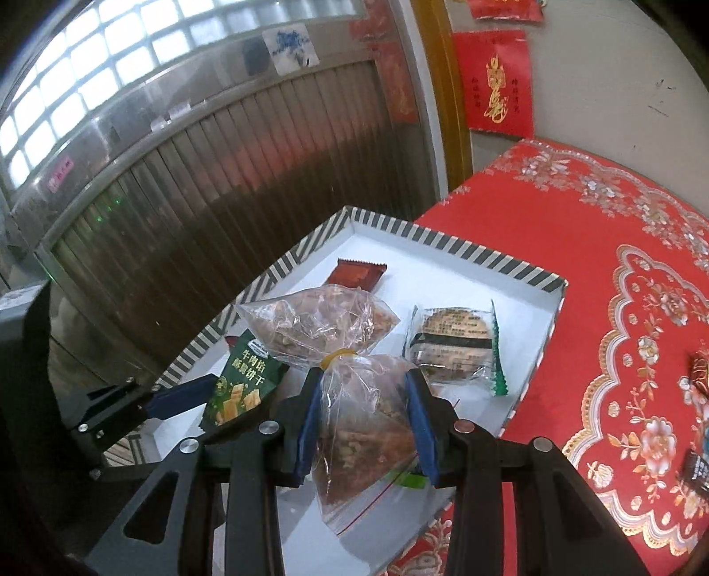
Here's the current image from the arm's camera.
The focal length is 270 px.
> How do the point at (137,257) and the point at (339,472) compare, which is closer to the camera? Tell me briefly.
Going with the point at (339,472).
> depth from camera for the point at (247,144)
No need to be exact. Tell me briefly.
I'd estimate 0.31 m.
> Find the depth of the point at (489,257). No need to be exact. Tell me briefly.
About 0.19 m.
